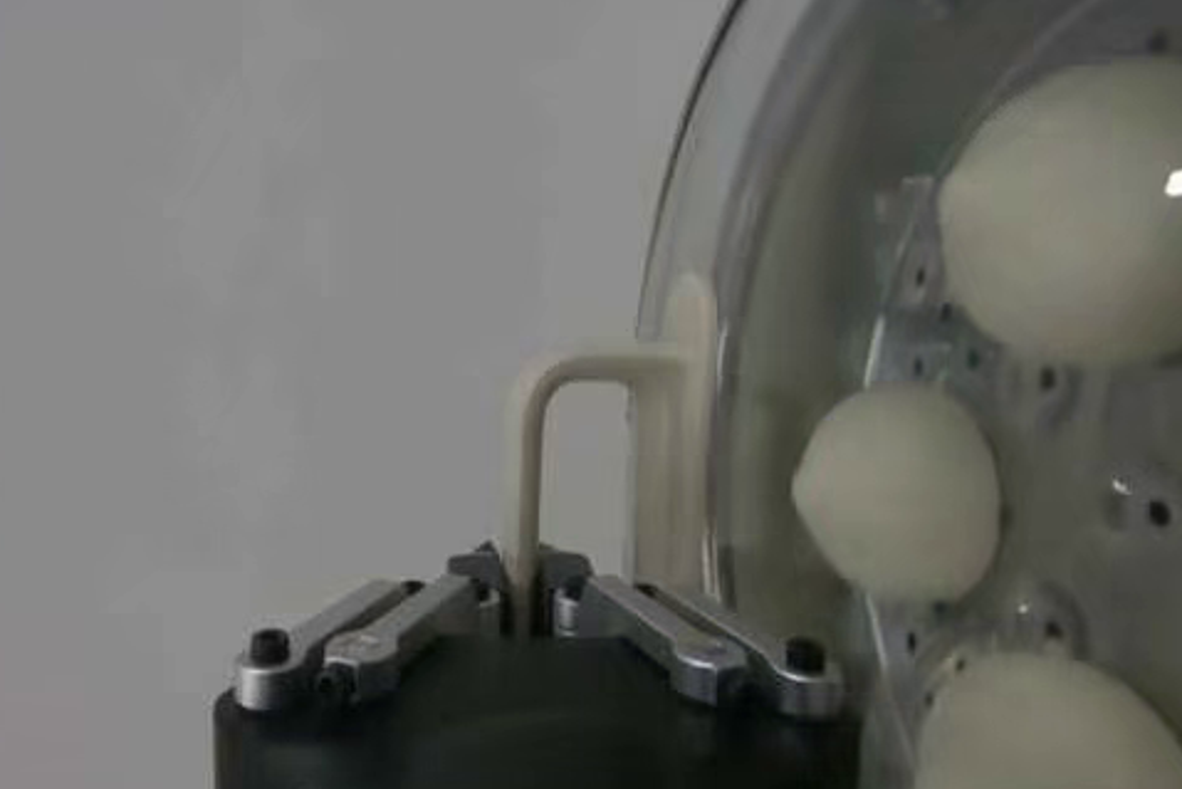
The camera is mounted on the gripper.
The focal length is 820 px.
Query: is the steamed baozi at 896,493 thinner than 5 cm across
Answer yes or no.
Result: no
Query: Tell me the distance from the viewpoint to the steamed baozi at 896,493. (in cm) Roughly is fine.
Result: 27
